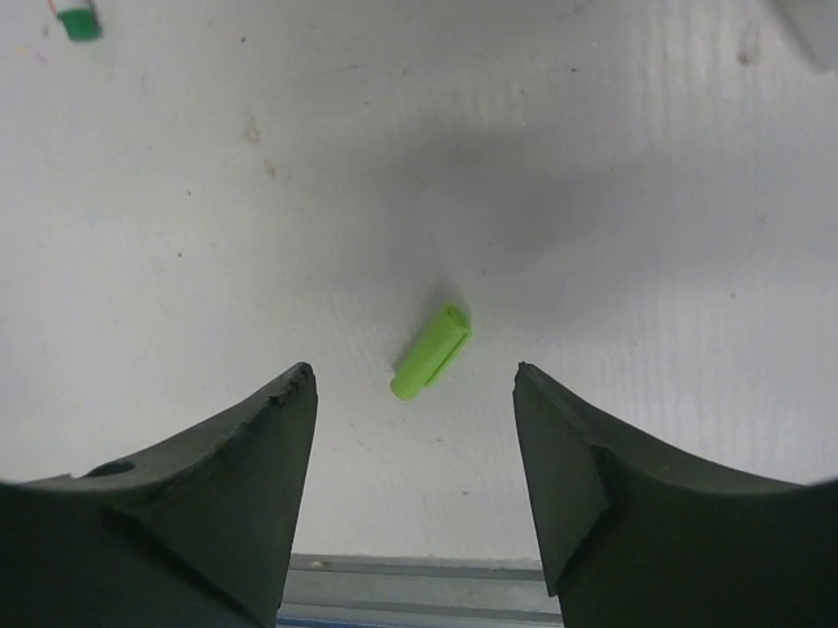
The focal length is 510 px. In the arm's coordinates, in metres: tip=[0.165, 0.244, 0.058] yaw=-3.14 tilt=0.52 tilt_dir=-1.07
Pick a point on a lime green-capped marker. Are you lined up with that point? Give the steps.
Lime green-capped marker: at (447, 334)
Going straight down, the gripper lands at: (443, 328)
Error right in the picture ≈ 0.002 m
Error up in the picture ≈ -0.002 m
Picture right, in the arm's axes = (cos(yaw), sin(yaw)) = (cos(-3.14), sin(-3.14)) = (-1.000, -0.002)
Picture up, in the arm's axes = (-sin(yaw), cos(yaw)) = (0.002, -1.000)
Move = error right · picture right + error up · picture up = 0.002 · (-1.000, -0.002) + (-0.002) · (0.002, -1.000) = (-0.002, 0.002) m
New position = tip + move = (0.165, 0.244) + (-0.002, 0.002) = (0.163, 0.246) m
Distance to move = √((-0.002)² + 0.002²) = 0.003 m
Lined up (within 0.02 m)? 0.003 < 0.02, so yes
